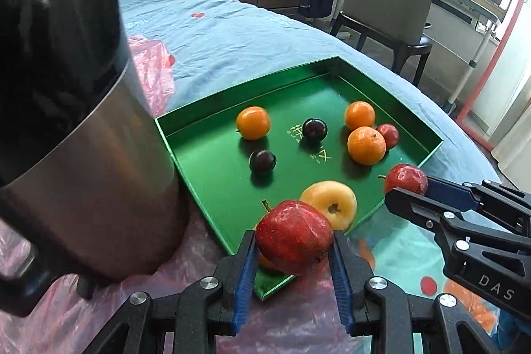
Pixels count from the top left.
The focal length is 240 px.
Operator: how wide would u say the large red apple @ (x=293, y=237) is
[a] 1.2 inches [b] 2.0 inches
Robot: a
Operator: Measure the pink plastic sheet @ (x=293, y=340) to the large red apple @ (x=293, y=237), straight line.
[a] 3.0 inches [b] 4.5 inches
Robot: b
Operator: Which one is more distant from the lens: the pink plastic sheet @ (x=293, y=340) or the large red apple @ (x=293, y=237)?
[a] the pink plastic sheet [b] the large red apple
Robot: a
